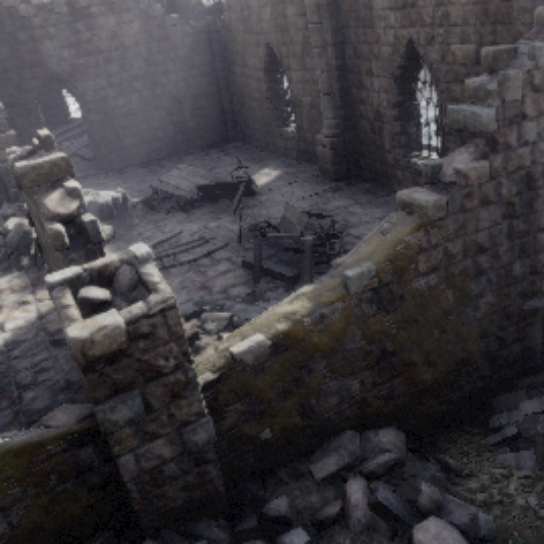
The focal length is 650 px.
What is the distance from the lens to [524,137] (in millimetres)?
10671

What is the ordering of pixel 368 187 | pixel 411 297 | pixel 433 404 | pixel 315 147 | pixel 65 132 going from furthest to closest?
pixel 65 132 > pixel 315 147 > pixel 368 187 > pixel 433 404 > pixel 411 297

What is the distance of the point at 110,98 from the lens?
88.0 feet

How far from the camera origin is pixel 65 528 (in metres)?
9.00

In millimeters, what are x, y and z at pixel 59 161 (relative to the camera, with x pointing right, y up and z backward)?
(-3289, 1712, -10541)

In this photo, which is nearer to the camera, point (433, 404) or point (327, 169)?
point (433, 404)

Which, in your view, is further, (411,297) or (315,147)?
(315,147)

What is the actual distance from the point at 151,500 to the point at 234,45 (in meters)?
20.9

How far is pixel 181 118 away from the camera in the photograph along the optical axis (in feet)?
92.7

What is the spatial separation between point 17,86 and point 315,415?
66.2 feet

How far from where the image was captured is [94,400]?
834 cm

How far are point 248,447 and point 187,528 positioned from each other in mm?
1447

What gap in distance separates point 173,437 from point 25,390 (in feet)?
14.6

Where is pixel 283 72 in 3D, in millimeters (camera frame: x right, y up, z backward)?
(486, 7169, -23780)

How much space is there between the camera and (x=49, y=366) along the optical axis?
1285 cm

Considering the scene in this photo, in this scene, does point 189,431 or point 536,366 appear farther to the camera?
point 536,366

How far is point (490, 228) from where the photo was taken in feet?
36.0

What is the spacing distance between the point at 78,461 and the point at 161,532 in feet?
5.51

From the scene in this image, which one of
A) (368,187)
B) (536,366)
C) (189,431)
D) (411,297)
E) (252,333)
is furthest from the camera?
(368,187)

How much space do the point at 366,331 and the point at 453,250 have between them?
6.75 feet

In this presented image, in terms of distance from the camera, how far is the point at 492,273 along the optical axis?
37.1 ft

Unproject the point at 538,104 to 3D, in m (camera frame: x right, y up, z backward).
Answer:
(4.44, 2.75, -10.58)

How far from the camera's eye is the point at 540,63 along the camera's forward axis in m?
10.3
